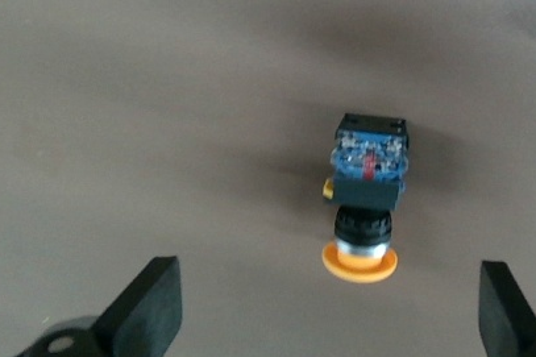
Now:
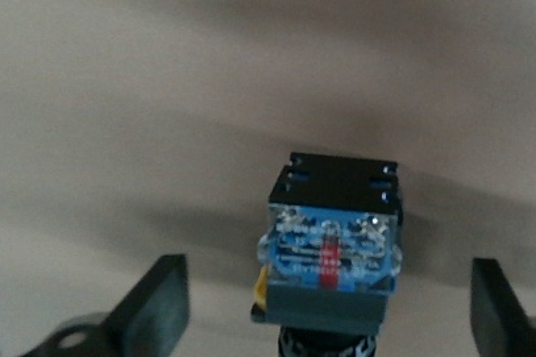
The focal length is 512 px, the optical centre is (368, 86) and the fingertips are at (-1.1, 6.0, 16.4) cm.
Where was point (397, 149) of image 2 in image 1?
[402, 112]
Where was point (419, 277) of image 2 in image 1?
[417, 191]
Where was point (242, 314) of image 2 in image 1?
[308, 217]
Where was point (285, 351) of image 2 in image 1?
[340, 224]
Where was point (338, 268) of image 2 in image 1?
[373, 168]
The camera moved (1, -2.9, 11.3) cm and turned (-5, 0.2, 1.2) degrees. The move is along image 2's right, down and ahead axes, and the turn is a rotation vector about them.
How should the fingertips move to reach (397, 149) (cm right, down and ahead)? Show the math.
In image 1: (402, 112)
Lens distortion: small
With the camera's turn undone = (402, 112) rotated by (5, -0.2, -1.2) degrees = (400, 67)
Parallax in y = 67 - 149 = -82 px
Pixels from centre = 67 - 86 = -19 px
Depth = (focal length · move down - pixels from centre · move ahead) / parallax = (512 · (-2.9) - (-19) · 11.3) / (-82) = (-1484.8 - (-214.7)) / (-82) = -1270.1 / (-82) = 15.5 cm
Right of the camera = (x - centre x) · depth / focal length = (397 - 368) · 15.5 / 512 = 0.9 cm
Down from the camera = (y - centre y) · depth / focal length = (149 - 86) · 15.5 / 512 = 1.9 cm
Offset = (right, down, depth) - fingertips = (0.9, 1.9, 15.5) - (-1.1, 6.0, 16.4) = (2.0, -4.1, -0.9) cm
Between the fingers? no
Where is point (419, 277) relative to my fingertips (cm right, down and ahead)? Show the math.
In image 1: (417, 191)
Lens distortion: small
With the camera's turn undone = (417, 191) rotated by (5, -0.2, -1.2) degrees = (416, 144)
Parallax in y = 144 - 277 = -133 px
Pixels from centre = 144 - 86 = 58 px
Depth = (focal length · move down - pixels from centre · move ahead) / parallax = (512 · (-2.9) - 58 · 11.3) / (-133) = (-1484.8 - 655.4) / (-133) = -2140.2 / (-133) = 16.1 cm
Right of the camera = (x - centre x) · depth / focal length = (419 - 368) · 16.1 / 512 = 1.6 cm
Down from the camera = (y - centre y) · depth / focal length = (277 - 86) · 16.1 / 512 = 6.0 cm
Offset = (right, down, depth) - fingertips = (1.6, 6.0, 16.1) - (-1.1, 6.0, 16.4) = (2.7, 0.0, -0.3) cm
Between the fingers? maybe
